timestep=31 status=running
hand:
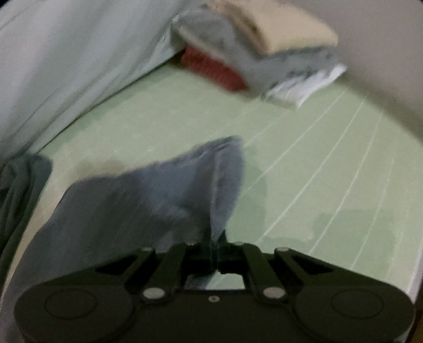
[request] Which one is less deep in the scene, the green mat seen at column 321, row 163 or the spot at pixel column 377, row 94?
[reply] green mat seen at column 321, row 163
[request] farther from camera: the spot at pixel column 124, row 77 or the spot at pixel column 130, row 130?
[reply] spot at pixel column 124, row 77
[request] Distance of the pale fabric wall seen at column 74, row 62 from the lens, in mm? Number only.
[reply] 266
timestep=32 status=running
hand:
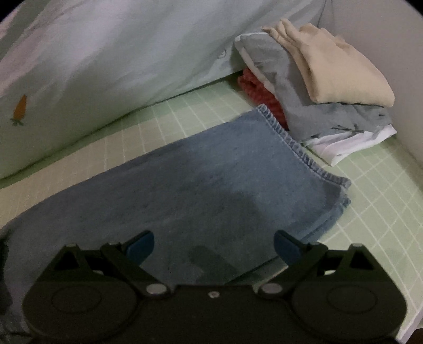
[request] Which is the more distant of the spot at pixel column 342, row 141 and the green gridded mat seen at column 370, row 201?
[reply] spot at pixel column 342, row 141
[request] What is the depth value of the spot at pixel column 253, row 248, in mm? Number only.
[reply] 196
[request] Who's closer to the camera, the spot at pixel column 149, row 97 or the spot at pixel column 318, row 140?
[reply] spot at pixel column 318, row 140
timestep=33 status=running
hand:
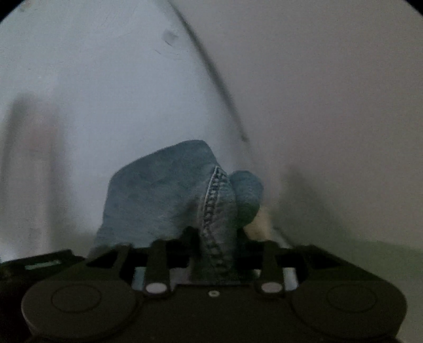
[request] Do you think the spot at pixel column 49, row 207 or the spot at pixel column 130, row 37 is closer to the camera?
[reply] spot at pixel column 130, row 37
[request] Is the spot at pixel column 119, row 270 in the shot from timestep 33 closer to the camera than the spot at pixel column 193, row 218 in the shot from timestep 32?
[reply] Yep.
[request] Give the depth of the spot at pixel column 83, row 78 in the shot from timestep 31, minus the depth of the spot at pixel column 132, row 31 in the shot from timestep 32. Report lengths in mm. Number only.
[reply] 67
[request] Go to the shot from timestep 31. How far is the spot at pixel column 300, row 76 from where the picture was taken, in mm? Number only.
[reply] 300
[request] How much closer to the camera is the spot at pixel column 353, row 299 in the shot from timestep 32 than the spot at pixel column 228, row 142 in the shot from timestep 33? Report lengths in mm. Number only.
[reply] 341
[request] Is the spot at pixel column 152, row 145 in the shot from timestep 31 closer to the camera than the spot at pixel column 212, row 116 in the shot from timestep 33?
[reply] Yep.
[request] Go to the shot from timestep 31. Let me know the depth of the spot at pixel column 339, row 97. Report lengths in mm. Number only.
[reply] 336
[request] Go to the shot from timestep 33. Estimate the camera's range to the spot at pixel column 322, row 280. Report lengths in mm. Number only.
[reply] 56
